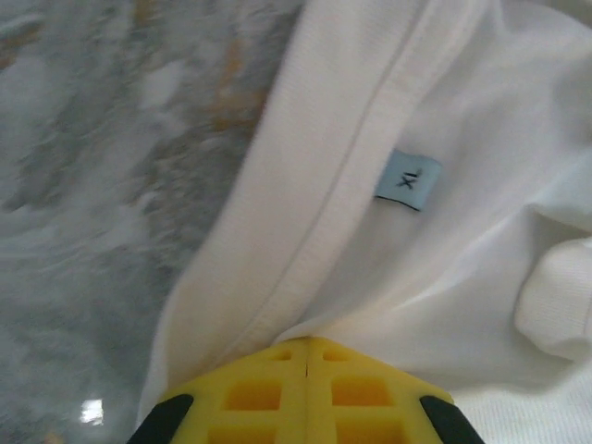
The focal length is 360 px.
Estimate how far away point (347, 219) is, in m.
0.086
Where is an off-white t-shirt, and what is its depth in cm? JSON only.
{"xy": [465, 291], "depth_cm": 9.7}
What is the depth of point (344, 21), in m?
0.080
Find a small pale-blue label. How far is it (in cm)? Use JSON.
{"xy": [410, 176], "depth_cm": 9.0}
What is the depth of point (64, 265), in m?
0.077
